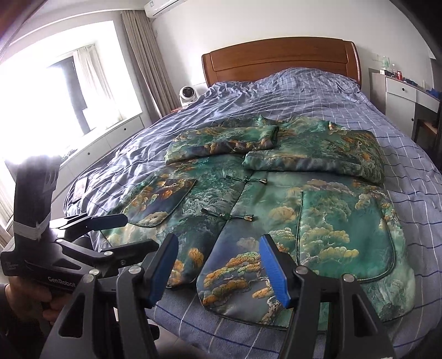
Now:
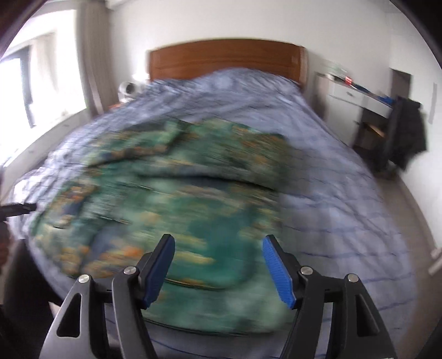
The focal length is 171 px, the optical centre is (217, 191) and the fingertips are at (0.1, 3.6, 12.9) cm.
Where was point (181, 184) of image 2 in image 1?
[301, 177]
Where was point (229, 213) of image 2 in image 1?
[361, 205]
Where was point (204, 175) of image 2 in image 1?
[321, 169]
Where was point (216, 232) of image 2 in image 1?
[355, 225]
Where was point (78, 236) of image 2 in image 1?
[182, 237]
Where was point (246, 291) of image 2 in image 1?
[392, 280]
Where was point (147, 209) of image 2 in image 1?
[272, 203]
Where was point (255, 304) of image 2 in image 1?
[399, 291]
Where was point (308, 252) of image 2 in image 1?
[418, 243]
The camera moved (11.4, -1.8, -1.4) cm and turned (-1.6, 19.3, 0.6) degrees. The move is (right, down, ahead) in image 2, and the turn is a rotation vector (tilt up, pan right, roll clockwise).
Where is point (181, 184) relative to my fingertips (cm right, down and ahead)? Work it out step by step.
In image 1: (301, 177)
Lens distortion: too large to triangulate
Depth ≈ 30.4 cm
Right of the camera ≈ -6.5 cm
Down from the camera ≈ -1.4 cm
Offset = (right, down, depth) - fingertips = (-6.5, -1.4, 30.4) - (0.1, 3.6, 12.9) = (-6.6, -5.0, 17.5) cm
Would closing now pinch that exact spot? no
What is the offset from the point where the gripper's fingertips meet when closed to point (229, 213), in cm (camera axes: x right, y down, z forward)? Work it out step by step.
In image 1: (361, 205)
Lens distortion: too large to triangulate
Depth ≈ 24.5 cm
Right of the camera = (x - centre x) * depth / focal length = (229 - 217) * 24.5 / 171 = 1.7 cm
Down from the camera = (y - centre y) * depth / focal length = (213 - 191) * 24.5 / 171 = 3.2 cm
Offset = (right, down, depth) - fingertips = (1.7, 3.2, 24.5) - (0.1, 3.6, 12.9) = (1.6, -0.4, 11.6) cm
Would closing now pinch that exact spot? no
